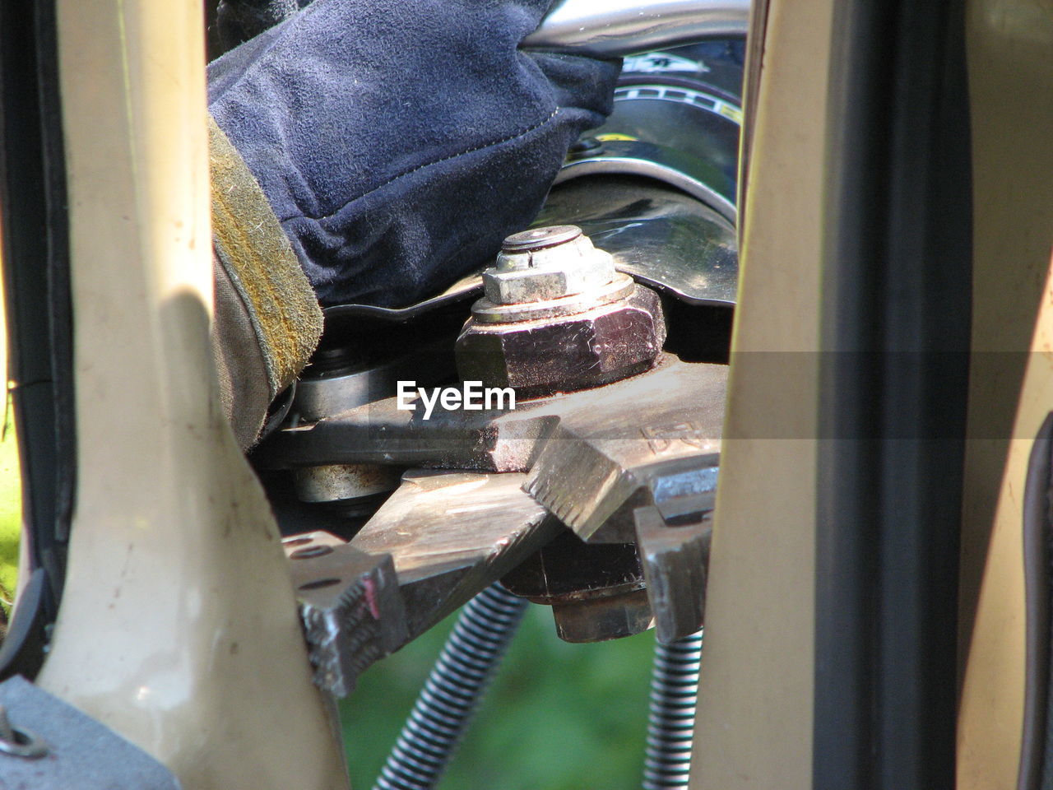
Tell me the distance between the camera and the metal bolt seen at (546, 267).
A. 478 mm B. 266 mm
A

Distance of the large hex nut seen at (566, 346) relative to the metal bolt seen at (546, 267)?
26 mm

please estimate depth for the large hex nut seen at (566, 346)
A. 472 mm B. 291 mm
A

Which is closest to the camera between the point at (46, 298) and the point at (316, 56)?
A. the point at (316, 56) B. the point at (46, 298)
B

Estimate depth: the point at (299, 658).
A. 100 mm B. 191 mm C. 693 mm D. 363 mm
D

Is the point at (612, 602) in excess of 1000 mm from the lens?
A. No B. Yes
A

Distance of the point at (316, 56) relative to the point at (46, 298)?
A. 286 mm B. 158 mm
B

